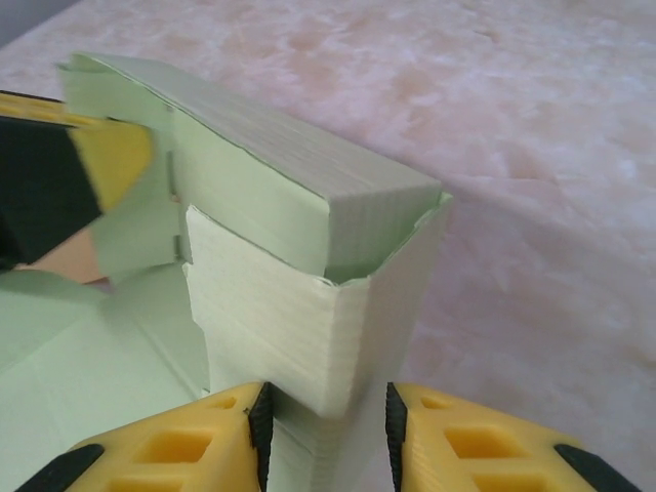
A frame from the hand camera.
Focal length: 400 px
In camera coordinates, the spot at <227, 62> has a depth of 16.3 in.
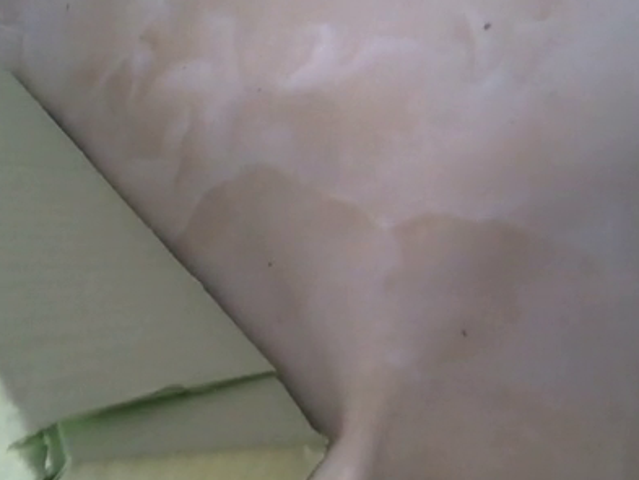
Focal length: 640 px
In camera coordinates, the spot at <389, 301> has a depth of 3.6 in.
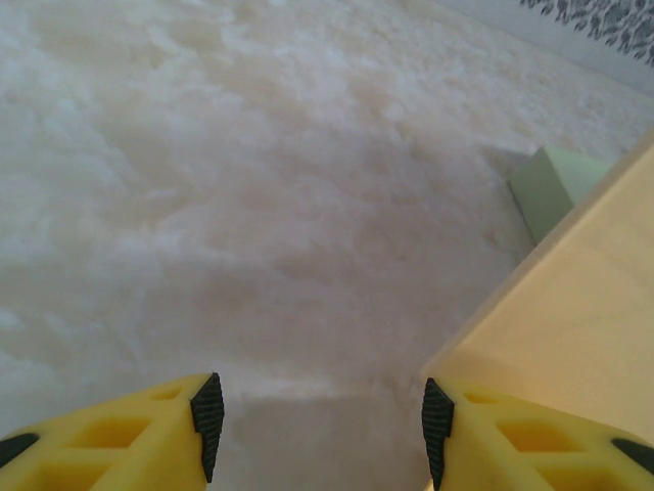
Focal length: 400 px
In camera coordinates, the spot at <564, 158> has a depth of 12.0 in.
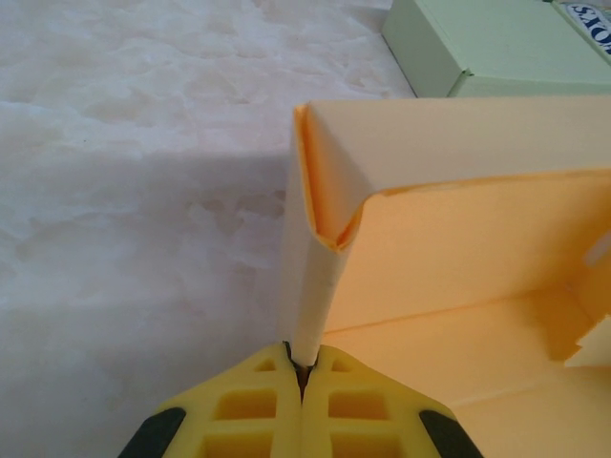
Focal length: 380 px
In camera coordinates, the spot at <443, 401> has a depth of 5.6 in.
